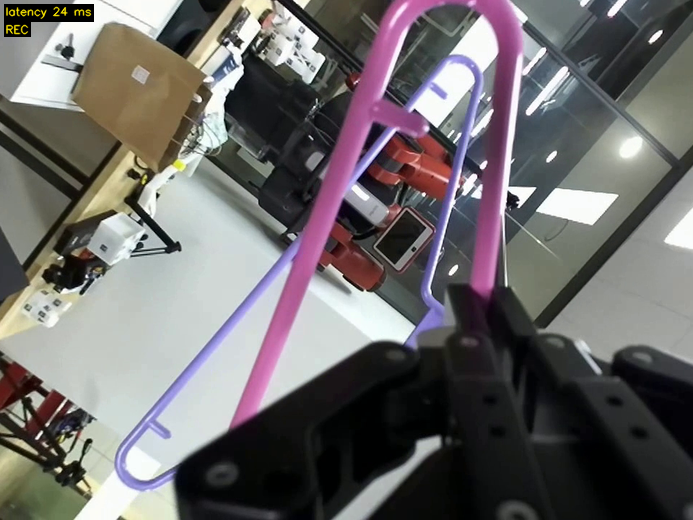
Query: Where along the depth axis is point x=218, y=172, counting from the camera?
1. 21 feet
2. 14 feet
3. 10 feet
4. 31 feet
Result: 3
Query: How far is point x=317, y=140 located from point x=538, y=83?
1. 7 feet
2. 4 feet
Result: 1
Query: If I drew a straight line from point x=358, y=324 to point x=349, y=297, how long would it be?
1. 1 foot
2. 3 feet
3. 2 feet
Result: 1
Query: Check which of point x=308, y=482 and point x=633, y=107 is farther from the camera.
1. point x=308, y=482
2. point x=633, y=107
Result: 2
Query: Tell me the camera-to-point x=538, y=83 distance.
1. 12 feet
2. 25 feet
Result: 1
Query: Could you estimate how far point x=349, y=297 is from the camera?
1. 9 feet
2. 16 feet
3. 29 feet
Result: 1
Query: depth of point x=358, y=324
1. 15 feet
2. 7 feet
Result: 2
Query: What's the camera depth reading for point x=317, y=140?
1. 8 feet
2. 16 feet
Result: 1
